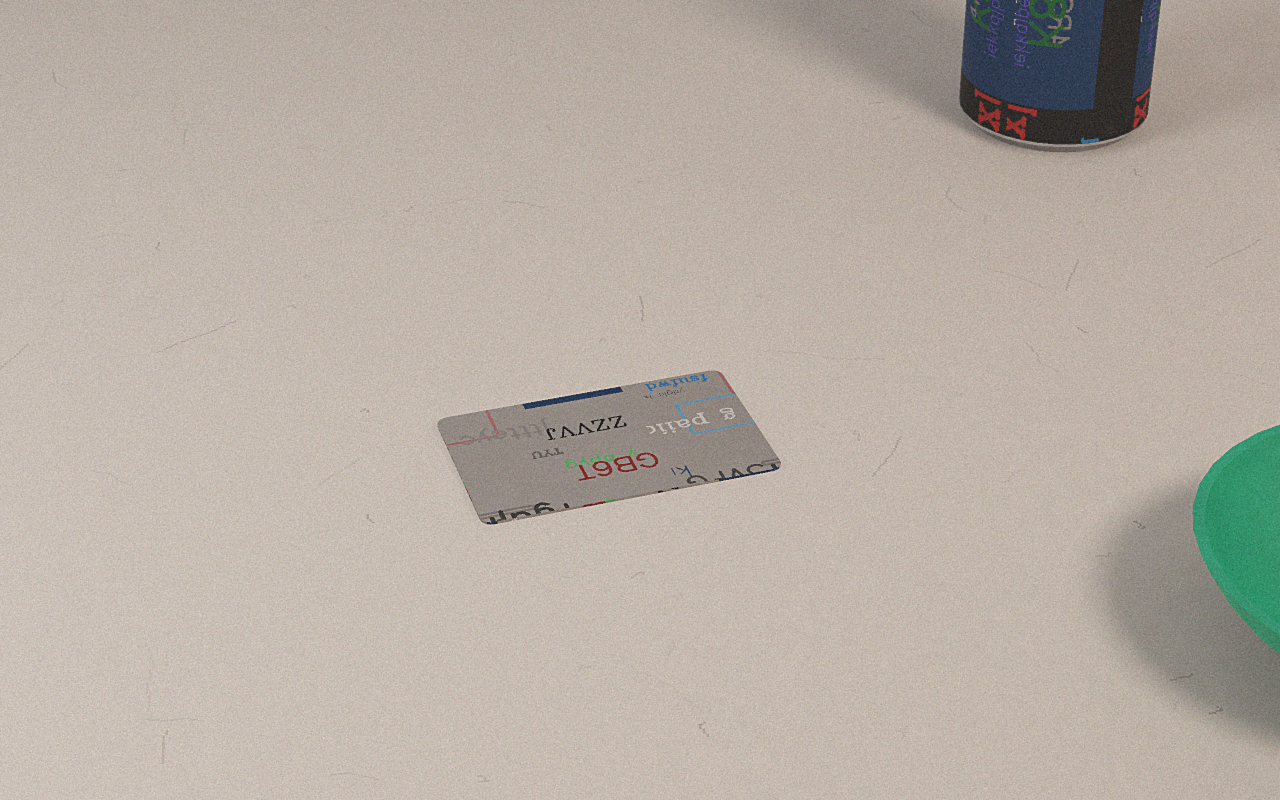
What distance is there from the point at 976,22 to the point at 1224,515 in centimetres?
26.6

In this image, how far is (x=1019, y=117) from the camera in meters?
0.812

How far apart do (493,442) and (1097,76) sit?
10.42 inches

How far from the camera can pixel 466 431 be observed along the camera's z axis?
673mm

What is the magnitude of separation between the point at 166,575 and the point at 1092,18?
1.196 ft

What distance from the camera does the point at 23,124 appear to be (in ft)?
2.765

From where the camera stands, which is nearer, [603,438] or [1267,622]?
[1267,622]

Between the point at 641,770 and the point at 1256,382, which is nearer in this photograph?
the point at 641,770

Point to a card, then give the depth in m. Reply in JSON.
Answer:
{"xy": [605, 446], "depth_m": 0.666}

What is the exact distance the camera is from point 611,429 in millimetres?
673

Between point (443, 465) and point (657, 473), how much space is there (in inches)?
2.35

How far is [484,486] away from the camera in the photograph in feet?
2.131

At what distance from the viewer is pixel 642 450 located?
2.178 feet

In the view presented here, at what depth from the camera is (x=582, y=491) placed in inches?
25.48

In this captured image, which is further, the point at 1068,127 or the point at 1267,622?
the point at 1068,127

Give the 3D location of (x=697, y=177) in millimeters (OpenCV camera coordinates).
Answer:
(19, -75, 805)

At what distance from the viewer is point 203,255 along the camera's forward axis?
0.762 metres

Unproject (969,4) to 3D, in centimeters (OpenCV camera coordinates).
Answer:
(11.3, -13.6, 81.6)
